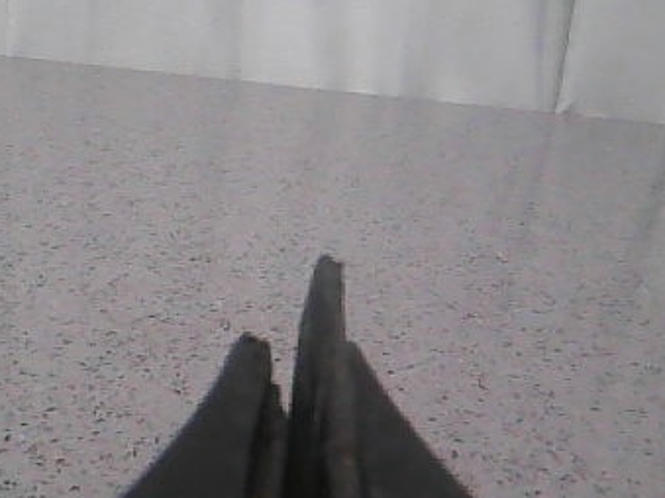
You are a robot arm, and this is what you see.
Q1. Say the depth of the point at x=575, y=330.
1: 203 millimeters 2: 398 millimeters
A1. 2

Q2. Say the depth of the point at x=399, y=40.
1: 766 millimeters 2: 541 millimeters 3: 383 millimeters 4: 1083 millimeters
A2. 1

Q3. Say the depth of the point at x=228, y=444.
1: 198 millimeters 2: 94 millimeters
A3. 2

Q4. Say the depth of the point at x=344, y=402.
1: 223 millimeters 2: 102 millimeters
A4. 2

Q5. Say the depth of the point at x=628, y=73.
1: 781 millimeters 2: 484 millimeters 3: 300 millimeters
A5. 1

